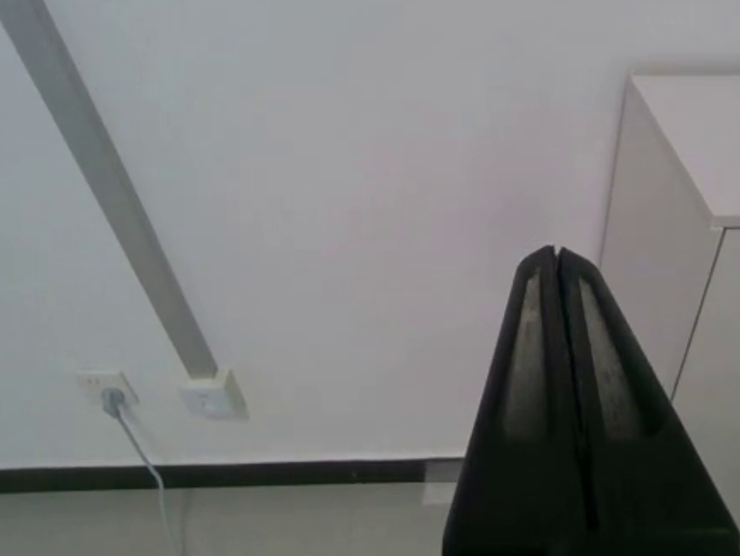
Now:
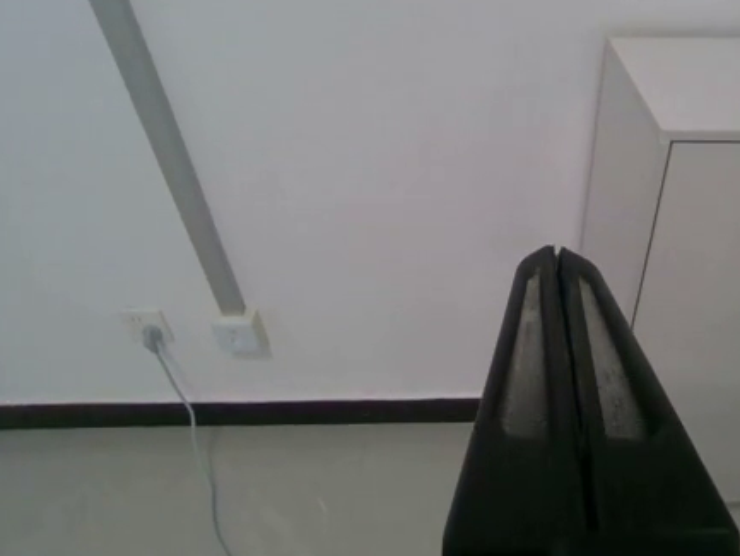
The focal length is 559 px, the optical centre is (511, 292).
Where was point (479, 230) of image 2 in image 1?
[478, 286]
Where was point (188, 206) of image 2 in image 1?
[144, 264]
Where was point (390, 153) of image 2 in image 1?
[375, 204]
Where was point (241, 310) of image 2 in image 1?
[212, 373]
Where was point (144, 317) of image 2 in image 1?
[102, 379]
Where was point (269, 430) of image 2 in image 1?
[247, 492]
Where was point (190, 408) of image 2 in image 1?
[154, 470]
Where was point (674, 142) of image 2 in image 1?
[727, 229]
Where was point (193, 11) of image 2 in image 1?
[138, 46]
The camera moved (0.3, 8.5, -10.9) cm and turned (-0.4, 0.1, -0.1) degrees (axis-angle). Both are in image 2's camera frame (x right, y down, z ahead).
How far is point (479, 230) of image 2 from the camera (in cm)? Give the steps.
Match in image 1: (478, 286)
Lens distortion: small
Without the rotation = (478, 286) rotated by (0.4, -0.1, 0.1) degrees = (477, 282)
Parallax in y = 282 − 230 = 52 px
Pixels from centre = 282 − 292 = -10 px
Depth = (focal length × move down − pixels from centre × move ahead) ÷ parallax = (559 × 8.5 − (-10) × (-10.9)) ÷ 52 = (4751.5 − 109) ÷ 52 = 4642.5 ÷ 52 = 89.3 cm
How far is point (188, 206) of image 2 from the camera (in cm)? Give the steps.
Match in image 1: (144, 264)
Lens distortion: small
Without the rotation = (144, 264) rotated by (0.4, -0.1, 0.1) degrees = (143, 259)
Parallax in y = 259 − 206 = 53 px
Pixels from centre = 259 − 292 = -33 px
Depth = (focal length × move down − pixels from centre × move ahead) ÷ parallax = (559 × 8.5 − (-33) × (-10.9)) ÷ 53 = (4751.5 − 359.7) ÷ 53 = 4391.8 ÷ 53 = 82.9 cm
